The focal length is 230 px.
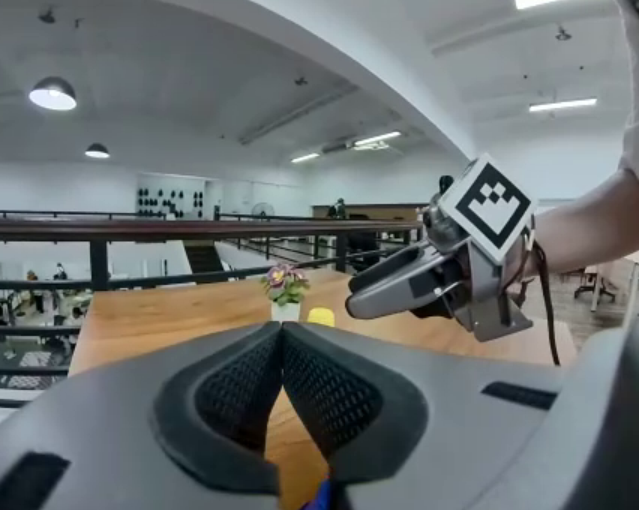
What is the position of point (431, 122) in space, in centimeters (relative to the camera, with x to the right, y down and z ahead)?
(133.2, -144.6, 222.5)

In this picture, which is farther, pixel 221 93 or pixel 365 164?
pixel 365 164

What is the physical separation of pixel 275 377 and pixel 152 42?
12.379 feet

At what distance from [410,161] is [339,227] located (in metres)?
4.507

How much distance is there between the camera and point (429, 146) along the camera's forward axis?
469.3 cm

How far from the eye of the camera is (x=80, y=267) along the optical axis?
3501 mm

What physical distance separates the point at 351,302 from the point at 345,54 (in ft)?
5.379

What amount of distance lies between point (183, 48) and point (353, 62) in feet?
8.436

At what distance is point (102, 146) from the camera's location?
9.740ft

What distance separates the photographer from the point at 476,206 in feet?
0.546

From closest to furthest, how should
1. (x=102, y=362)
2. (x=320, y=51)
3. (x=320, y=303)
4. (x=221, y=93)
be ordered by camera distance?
(x=102, y=362), (x=320, y=303), (x=320, y=51), (x=221, y=93)

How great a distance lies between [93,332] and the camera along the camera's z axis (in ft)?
1.106

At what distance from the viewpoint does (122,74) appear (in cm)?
201.3

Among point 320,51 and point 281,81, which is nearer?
point 320,51

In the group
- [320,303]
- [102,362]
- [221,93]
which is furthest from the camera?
[221,93]

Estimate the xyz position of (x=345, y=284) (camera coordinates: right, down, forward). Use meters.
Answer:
(0.107, 0.120, 0.941)

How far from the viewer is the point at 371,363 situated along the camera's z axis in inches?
3.04

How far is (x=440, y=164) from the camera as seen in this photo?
464.0 centimetres

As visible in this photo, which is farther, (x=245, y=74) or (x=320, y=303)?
(x=245, y=74)

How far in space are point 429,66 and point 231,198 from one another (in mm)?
4540

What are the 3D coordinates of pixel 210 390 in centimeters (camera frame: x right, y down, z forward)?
(-3.3, 4.6, 6.6)

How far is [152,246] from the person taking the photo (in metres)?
4.559

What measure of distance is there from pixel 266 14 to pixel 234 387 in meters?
1.465
